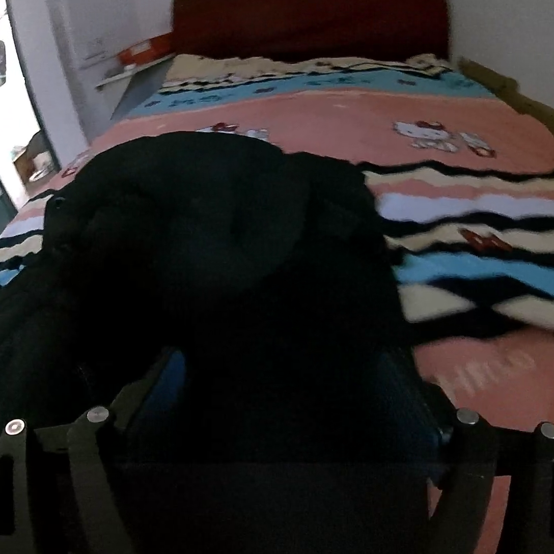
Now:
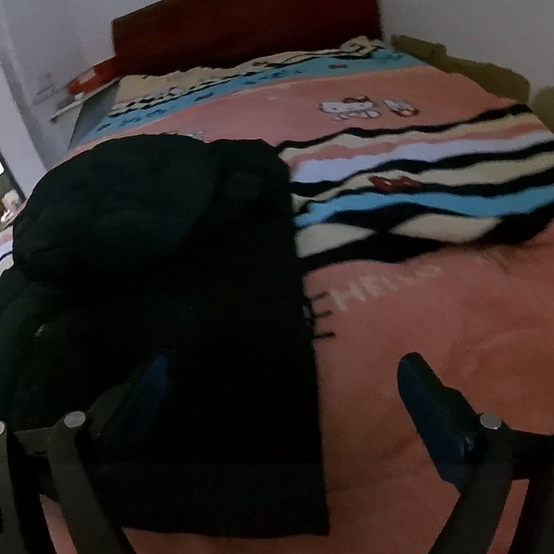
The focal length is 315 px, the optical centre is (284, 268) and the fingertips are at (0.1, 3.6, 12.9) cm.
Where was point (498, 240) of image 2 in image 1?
out of view
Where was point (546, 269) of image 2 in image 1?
out of view
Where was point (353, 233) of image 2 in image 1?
[454, 303]
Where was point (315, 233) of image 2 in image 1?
[418, 295]
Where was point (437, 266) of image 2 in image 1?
[529, 354]
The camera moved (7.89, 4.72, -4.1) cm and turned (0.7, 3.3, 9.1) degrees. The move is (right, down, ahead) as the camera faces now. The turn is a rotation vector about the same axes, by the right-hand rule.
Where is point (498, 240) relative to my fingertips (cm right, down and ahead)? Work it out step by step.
In image 1: out of view, so can't triangulate
Estimated depth ≈ 25.8 cm
Right of the camera ≈ 21.2 cm
Down from the camera ≈ -2.8 cm
From the fingertips = (right, down, depth) − fingertips = (21.2, -2.8, 25.8) − (0.1, 3.6, 12.9) = (21.1, -6.4, 12.9) cm
Between the fingers? no
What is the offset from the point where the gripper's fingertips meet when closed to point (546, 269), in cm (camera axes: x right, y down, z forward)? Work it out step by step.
In image 1: out of view, so can't triangulate
Estimated depth ≈ 21.8 cm
Right of the camera ≈ 24.5 cm
Down from the camera ≈ 0.1 cm
From the fingertips = (right, down, depth) − fingertips = (24.5, 0.1, 21.8) − (0.1, 3.6, 12.9) = (24.4, -3.5, 8.9) cm
Between the fingers? no
